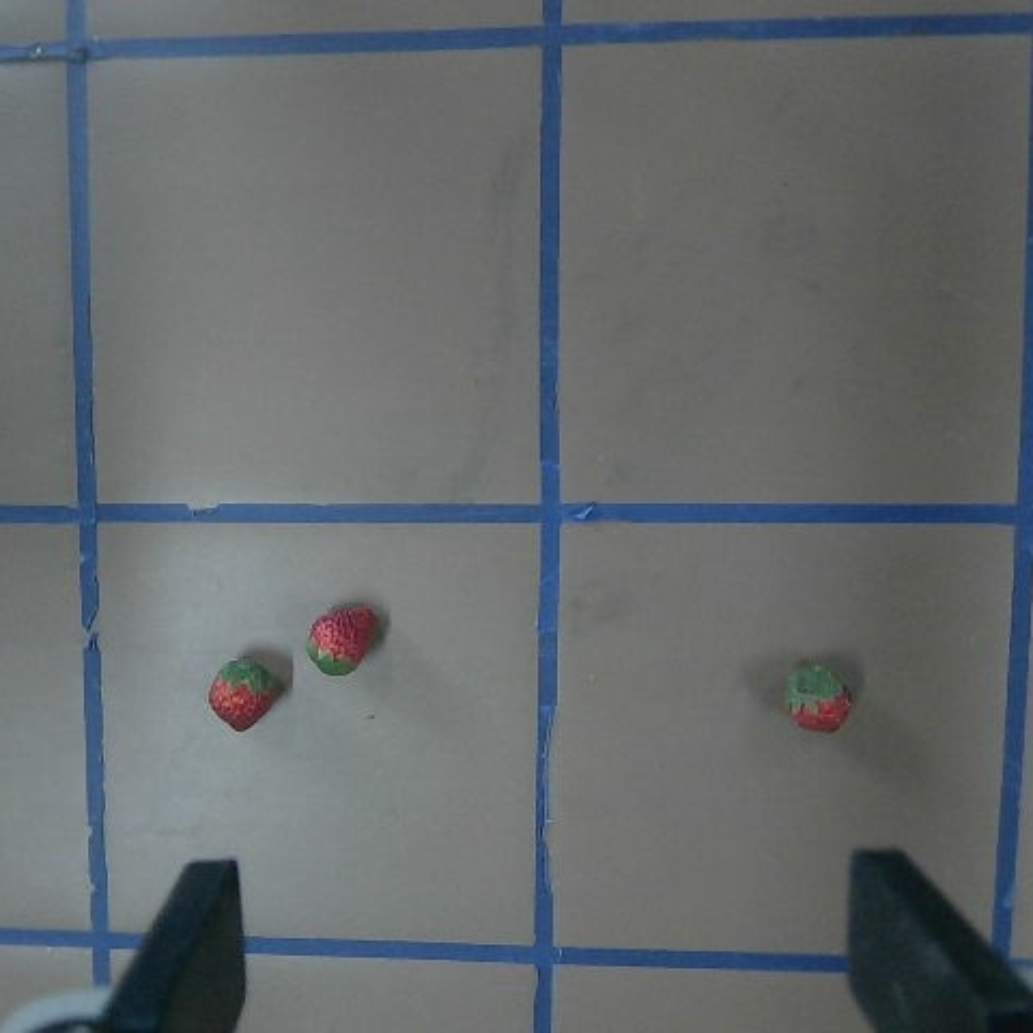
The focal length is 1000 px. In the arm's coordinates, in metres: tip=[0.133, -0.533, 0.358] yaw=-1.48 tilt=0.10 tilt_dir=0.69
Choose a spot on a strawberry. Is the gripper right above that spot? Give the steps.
Strawberry: pixel (242, 694)
Going straight down, the gripper lands at: (536, 616)
Error right in the image: about -0.149 m
Error up in the image: about -0.034 m
Image right, in the arm's axes = (cos(yaw), sin(yaw)) = (cos(-1.48), sin(-1.48)) = (0.091, -0.996)
Image up, in the arm's axes = (-sin(yaw), cos(yaw)) = (0.996, 0.091)
Move = error right * image right + error up * image up = -0.149 * (0.091, -0.996) + (-0.034) * (0.996, 0.091) = (-0.047, 0.145) m
Target = tip + move = (0.133, -0.533) + (-0.047, 0.145) = (0.086, -0.388) m
Distance to move = sqrt((-0.047)^2 + 0.145^2) = 0.152 m
Lined up (within 0.02 m)? 0.152 >= 0.02, so no
